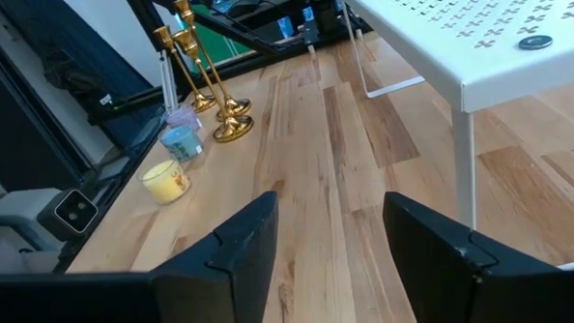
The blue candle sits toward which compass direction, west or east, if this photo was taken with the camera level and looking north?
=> West
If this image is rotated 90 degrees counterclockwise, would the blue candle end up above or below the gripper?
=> Below
